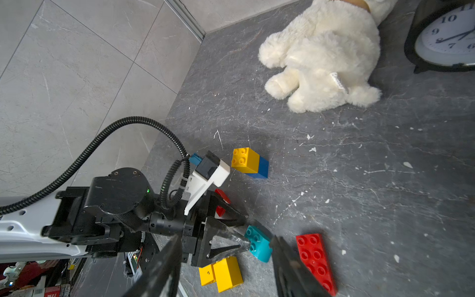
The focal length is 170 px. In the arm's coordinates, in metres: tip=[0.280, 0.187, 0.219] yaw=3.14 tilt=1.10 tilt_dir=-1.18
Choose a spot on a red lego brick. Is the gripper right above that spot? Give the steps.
Red lego brick: pixel (310, 246)
Going straight down, the gripper lands at: (311, 246)
Error right in the image ~ -0.001 m
Error up in the image ~ -0.001 m
Image right, in the arm's axes = (cos(yaw), sin(yaw)) = (cos(3.14), sin(3.14)) = (-1.000, 0.002)
Image up, in the arm's axes = (-sin(yaw), cos(yaw)) = (-0.002, -1.000)
Move = error right * image right + error up * image up = -0.001 * (-1.000, 0.002) + (-0.001) * (-0.002, -1.000) = (0.001, 0.001) m
New position = tip + move = (0.280, 0.187) + (0.001, 0.001) = (0.281, 0.188) m
Length of the move = sqrt(0.001**2 + 0.001**2) = 0.001 m
Lined up (within 0.02 m)? 0.001 < 0.02, so yes
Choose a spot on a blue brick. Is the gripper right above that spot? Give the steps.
Blue brick: pixel (259, 249)
Going straight down, the gripper lands at: (311, 246)
Error right in the image ~ -0.078 m
Error up in the image ~ -0.004 m
Image right, in the arm's axes = (cos(yaw), sin(yaw)) = (cos(3.14), sin(3.14)) = (-1.000, 0.002)
Image up, in the arm's axes = (-sin(yaw), cos(yaw)) = (-0.002, -1.000)
Move = error right * image right + error up * image up = -0.078 * (-1.000, 0.002) + (-0.004) * (-0.002, -1.000) = (0.078, 0.004) m
New position = tip + move = (0.280, 0.187) + (0.078, 0.004) = (0.358, 0.191) m
Length of the move = sqrt(0.078**2 + 0.004**2) = 0.078 m
Lined up (within 0.02 m)? 0.078 >= 0.02, so no
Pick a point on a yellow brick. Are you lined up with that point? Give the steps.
Yellow brick: pixel (245, 162)
Going straight down, the gripper lands at: (311, 246)
Error right in the image ~ -0.063 m
Error up in the image ~ 0.110 m
Image right, in the arm's axes = (cos(yaw), sin(yaw)) = (cos(3.14), sin(3.14)) = (-1.000, 0.002)
Image up, in the arm's axes = (-sin(yaw), cos(yaw)) = (-0.002, -1.000)
Move = error right * image right + error up * image up = -0.063 * (-1.000, 0.002) + 0.110 * (-0.002, -1.000) = (0.063, -0.110) m
New position = tip + move = (0.280, 0.187) + (0.063, -0.110) = (0.343, 0.077) m
Length of the move = sqrt(0.063**2 + (-0.110)**2) = 0.127 m
Lined up (within 0.02 m)? 0.127 >= 0.02, so no
